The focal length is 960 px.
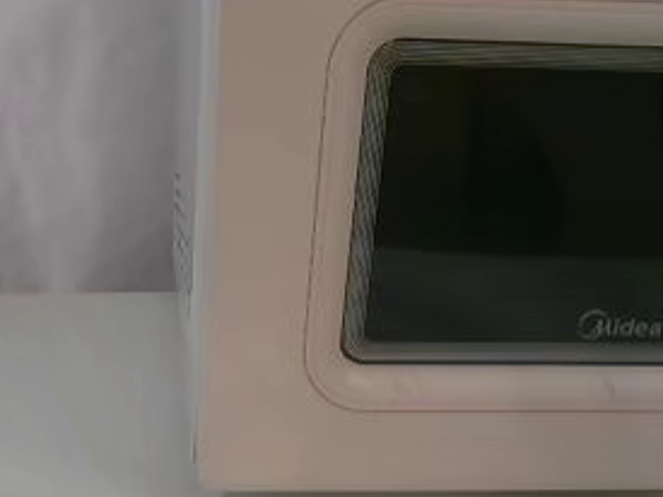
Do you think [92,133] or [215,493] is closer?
[215,493]

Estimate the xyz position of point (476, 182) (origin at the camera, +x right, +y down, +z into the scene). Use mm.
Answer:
(52, -24, 364)

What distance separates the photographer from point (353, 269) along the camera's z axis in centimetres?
36.5

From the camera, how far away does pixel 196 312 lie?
367 millimetres

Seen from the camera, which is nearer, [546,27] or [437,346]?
[546,27]

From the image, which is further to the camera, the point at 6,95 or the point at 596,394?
the point at 6,95

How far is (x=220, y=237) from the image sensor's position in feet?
1.137

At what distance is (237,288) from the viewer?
1.164 feet

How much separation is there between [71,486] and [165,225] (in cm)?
30.4

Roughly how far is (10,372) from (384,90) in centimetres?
27.8

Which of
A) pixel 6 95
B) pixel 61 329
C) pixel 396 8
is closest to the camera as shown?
pixel 396 8

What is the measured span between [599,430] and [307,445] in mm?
121

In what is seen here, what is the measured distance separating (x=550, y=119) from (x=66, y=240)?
412 mm

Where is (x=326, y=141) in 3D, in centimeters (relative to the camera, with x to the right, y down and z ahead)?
(-0.2, -3.8, 34.1)

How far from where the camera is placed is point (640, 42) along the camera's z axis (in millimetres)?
353

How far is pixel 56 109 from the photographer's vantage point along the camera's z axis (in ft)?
2.101

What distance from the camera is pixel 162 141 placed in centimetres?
66.4

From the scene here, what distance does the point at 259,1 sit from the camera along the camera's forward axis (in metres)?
0.319

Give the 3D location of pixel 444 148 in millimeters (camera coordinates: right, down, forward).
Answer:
(40, -36, 356)

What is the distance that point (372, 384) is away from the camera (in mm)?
383

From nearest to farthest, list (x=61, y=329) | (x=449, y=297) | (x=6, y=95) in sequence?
(x=449, y=297)
(x=61, y=329)
(x=6, y=95)

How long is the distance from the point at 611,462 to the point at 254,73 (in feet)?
0.735
